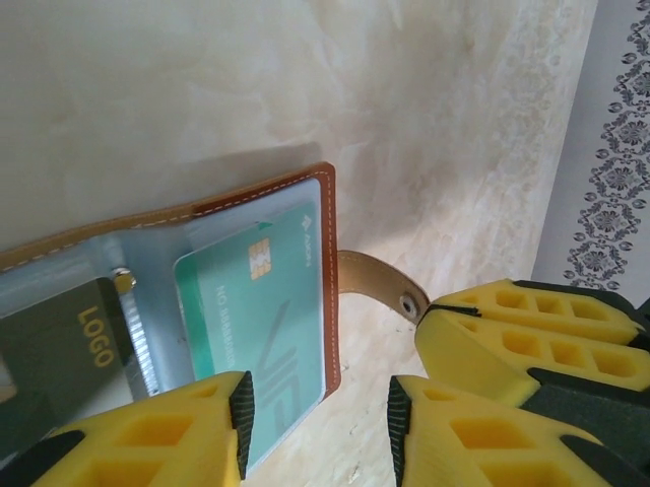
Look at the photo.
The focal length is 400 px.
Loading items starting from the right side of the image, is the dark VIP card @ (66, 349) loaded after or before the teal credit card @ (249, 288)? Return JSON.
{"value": "after"}
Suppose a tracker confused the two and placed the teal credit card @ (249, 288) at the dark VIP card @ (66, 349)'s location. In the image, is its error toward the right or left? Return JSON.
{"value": "left"}
